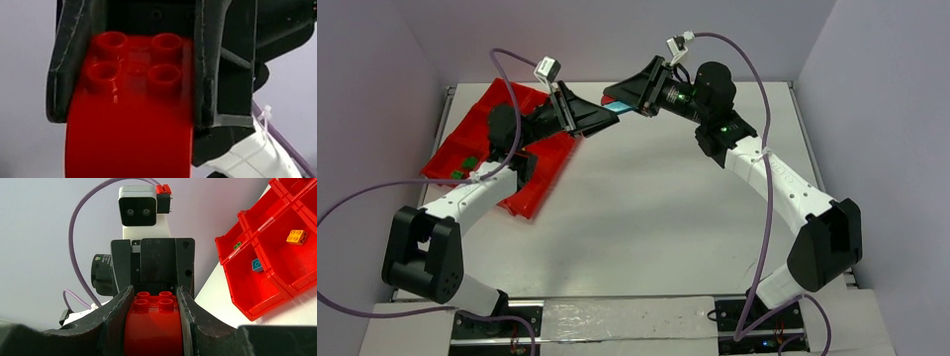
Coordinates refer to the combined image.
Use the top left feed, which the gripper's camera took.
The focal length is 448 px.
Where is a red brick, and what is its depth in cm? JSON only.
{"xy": [128, 140], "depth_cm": 10.9}
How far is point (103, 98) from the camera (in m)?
0.113
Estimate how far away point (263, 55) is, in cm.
29.4
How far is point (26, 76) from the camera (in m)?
0.739
